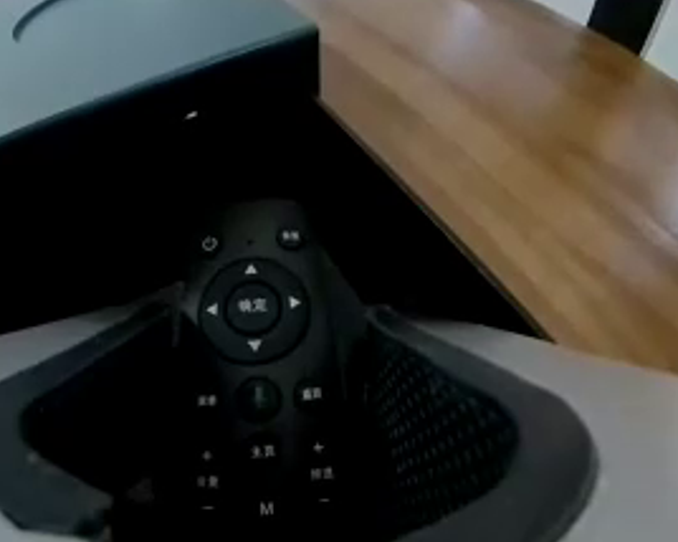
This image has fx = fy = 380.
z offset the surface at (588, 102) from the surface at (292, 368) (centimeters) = 7.9
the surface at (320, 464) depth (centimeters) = 10.6
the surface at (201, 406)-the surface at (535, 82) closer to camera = surface at (201, 406)
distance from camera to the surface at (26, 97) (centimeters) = 9.4
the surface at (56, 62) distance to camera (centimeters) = 9.2
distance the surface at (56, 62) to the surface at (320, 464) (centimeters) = 14.6
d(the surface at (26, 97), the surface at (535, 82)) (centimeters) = 24.6
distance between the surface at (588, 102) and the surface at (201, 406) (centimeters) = 22.7
